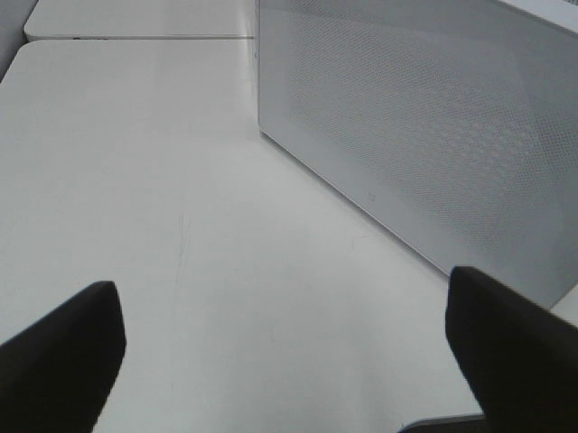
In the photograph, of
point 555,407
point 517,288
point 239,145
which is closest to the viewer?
point 555,407

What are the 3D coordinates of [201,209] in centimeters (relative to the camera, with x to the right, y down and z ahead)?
(-9.1, 1.4, 47.2)

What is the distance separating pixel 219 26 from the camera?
0.72 metres

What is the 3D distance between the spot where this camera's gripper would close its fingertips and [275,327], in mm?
278

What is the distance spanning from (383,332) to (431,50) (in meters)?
0.23

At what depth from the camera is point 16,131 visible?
1.795 feet

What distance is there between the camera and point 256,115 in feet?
1.90

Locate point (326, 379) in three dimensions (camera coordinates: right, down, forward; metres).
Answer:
(0.031, 0.146, 0.359)

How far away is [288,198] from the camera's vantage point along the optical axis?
48.5 cm

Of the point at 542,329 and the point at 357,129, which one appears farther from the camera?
the point at 357,129

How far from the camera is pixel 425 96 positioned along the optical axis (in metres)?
0.33

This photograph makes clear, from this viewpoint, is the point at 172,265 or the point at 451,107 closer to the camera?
the point at 451,107

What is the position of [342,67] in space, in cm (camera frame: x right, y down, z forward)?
(4.7, -11.1, 38.1)

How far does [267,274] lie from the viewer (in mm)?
422

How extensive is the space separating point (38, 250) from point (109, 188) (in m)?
0.09

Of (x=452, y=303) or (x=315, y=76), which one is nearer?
(x=452, y=303)

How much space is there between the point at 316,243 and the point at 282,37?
20.2 centimetres

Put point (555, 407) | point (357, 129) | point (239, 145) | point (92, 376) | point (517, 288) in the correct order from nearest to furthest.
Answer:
point (555, 407) < point (92, 376) < point (517, 288) < point (357, 129) < point (239, 145)

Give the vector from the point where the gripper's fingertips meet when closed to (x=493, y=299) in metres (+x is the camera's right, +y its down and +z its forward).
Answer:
(0.045, -0.009, -0.022)

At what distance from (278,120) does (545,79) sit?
292 millimetres

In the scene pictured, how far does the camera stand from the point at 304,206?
0.48 meters

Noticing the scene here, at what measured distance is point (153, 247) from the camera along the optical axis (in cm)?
43.9

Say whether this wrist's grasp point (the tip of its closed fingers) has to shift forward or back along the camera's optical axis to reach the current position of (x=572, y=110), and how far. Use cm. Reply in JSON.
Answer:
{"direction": "forward", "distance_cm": 13.4}

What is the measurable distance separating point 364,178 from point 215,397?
0.769 feet

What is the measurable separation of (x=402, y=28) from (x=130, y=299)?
12.51 inches

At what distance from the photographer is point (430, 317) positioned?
0.40m

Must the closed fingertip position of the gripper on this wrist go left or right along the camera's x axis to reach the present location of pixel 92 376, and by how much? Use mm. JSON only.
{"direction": "left", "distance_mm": 45}
